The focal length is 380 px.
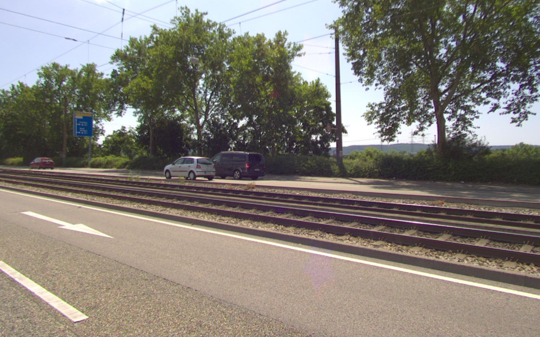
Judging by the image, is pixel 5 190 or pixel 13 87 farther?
pixel 13 87

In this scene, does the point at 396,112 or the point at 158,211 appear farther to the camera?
the point at 396,112

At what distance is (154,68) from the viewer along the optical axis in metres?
38.3

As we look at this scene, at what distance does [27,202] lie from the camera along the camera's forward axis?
43.0 feet

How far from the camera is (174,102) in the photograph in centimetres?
4159

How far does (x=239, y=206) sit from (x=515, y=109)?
1991 centimetres

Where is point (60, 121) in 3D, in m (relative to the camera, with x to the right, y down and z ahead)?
(-35.09, -7.59, 62.81)

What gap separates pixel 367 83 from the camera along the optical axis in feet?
100

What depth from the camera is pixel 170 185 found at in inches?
812

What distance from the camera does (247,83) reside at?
32390 mm

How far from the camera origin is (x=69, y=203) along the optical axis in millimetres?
12686

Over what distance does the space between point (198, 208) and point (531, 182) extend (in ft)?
62.8

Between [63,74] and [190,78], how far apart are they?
3608 cm

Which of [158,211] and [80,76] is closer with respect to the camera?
[158,211]

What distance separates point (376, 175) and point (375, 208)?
1540cm

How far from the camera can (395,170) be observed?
25569mm

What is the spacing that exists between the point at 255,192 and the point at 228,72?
2529 cm

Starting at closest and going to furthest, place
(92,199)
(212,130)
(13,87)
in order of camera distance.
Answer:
1. (92,199)
2. (212,130)
3. (13,87)

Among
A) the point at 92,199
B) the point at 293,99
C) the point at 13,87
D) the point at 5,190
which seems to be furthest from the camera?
the point at 13,87

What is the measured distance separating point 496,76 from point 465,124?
4.73m

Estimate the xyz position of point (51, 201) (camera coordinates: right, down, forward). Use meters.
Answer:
(-7.66, 1.11, 13.36)

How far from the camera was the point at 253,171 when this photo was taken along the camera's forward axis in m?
24.6

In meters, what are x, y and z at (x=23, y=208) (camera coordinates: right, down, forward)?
(-7.46, 1.18, 11.53)
